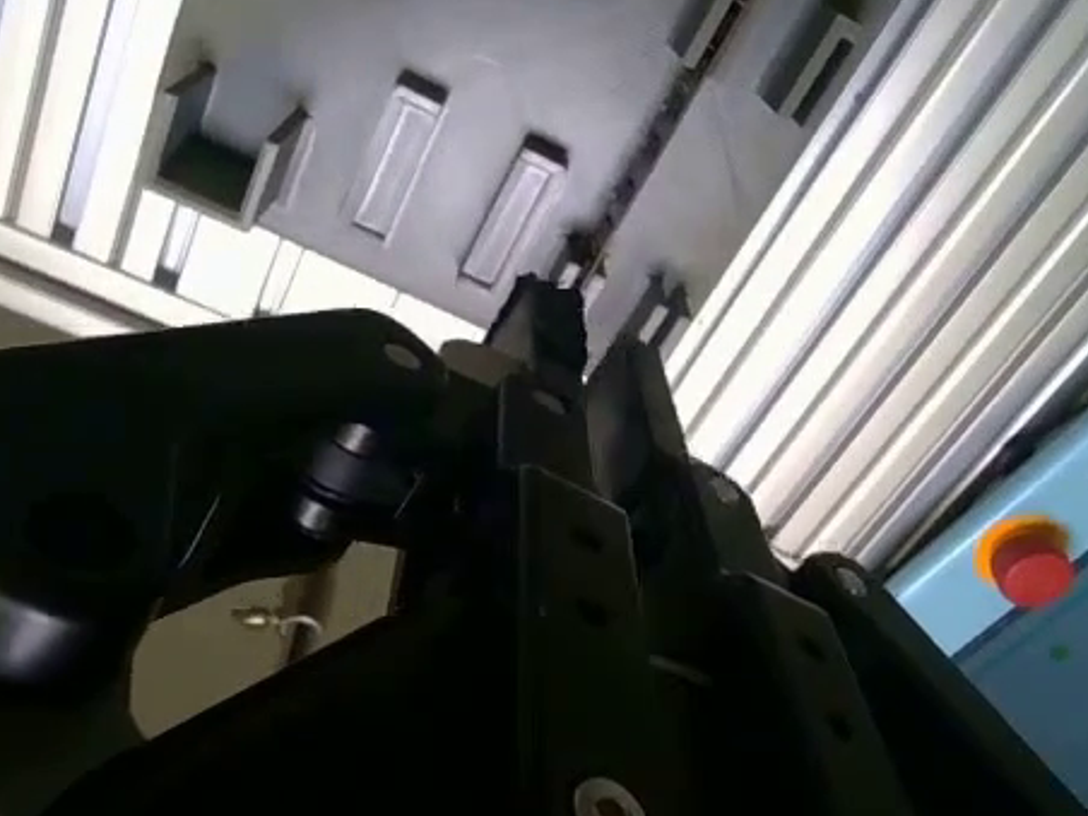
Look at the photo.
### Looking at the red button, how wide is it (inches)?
1.1 in

